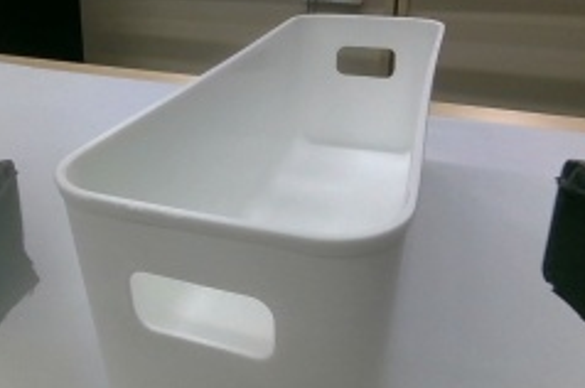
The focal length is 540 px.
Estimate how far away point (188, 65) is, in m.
1.796
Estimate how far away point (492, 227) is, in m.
0.294
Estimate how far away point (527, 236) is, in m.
0.285
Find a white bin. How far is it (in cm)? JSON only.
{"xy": [242, 197], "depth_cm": 30.2}
